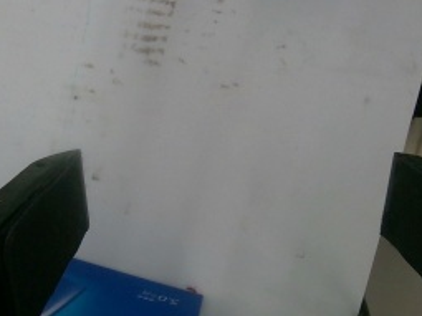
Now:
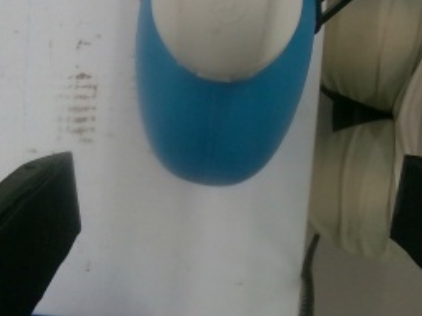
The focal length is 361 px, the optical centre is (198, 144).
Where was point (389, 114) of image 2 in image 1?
out of view
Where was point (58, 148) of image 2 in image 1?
[119, 67]
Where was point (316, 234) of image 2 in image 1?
hidden
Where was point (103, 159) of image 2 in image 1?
[168, 87]
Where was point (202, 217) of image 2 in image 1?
[272, 171]
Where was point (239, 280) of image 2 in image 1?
[302, 252]
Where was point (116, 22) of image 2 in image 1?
out of view
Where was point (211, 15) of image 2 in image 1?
moved
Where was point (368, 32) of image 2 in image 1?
out of view
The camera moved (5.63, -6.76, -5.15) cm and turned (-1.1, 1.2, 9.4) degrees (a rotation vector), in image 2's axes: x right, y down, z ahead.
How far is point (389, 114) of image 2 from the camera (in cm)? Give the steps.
Match in image 1: out of view, so can't triangulate
Depth by eye ≈ 52.0 cm
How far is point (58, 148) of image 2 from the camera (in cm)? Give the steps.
Match in image 1: (119, 67)
Lens distortion: small
With the camera's turn undone = (119, 67) rotated by (1.1, -1.2, -9.4) degrees = (99, 74)
Shift in y = 74 − 148 = -74 px
Pixels from centre = 74 − 144 = -70 px
Depth = (focal length × move down − pixels from centre × move ahead) / shift = (361 × (-6.76) − (-70) × (-5.15)) / (-74) = (-2440.36 − 360.5) / (-74) = -2800.86 / (-74) = 37.8 cm
